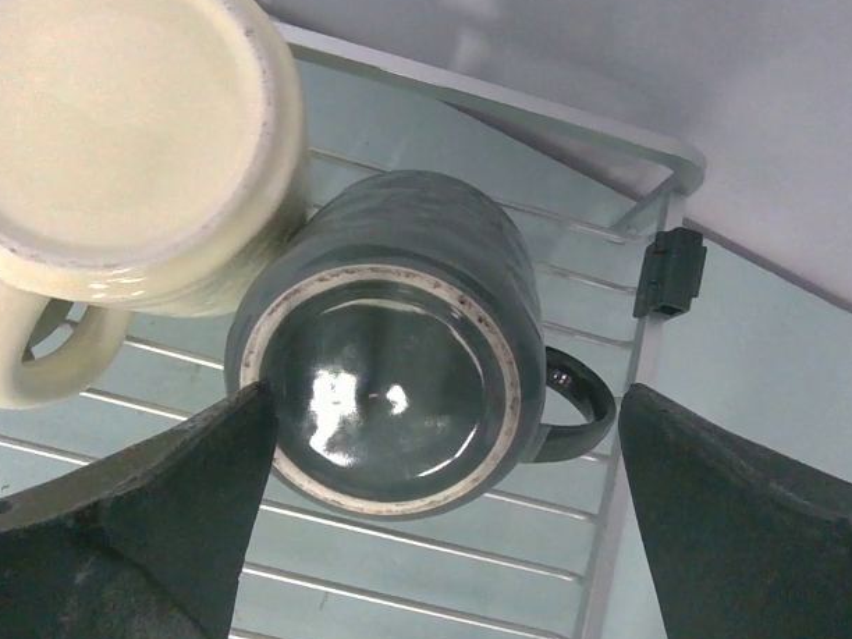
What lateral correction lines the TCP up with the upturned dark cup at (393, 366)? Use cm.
Left by 1.2 cm

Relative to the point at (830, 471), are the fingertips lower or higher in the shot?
Higher

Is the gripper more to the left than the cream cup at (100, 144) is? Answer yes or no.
No

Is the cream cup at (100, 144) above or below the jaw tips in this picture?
Above

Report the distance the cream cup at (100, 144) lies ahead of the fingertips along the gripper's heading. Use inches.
Roughly 2.2 in

